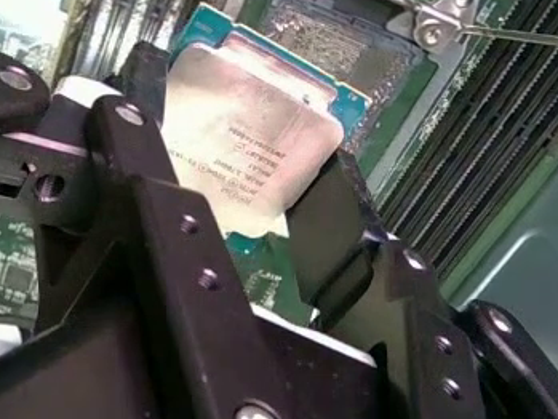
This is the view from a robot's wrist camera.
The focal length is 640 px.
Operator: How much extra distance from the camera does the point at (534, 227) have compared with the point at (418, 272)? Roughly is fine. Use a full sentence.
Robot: The depth of the point at (534, 227) exceeds that of the point at (418, 272) by 114 mm.
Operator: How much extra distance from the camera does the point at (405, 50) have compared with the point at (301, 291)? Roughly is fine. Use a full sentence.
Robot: The depth of the point at (405, 50) exceeds that of the point at (301, 291) by 58 mm.
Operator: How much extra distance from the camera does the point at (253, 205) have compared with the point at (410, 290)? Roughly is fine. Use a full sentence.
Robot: The depth of the point at (253, 205) exceeds that of the point at (410, 290) by 43 mm.
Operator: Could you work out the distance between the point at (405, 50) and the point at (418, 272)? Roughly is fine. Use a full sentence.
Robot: In the real scene, the point at (405, 50) and the point at (418, 272) are separated by 101 mm, point to point.
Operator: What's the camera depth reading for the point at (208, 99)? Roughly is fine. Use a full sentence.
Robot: The estimated depth of the point at (208, 99) from the camera is 142 mm.
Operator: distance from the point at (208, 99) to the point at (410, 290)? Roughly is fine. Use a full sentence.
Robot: The point at (410, 290) lies at a distance from the point at (208, 99) of about 61 mm.
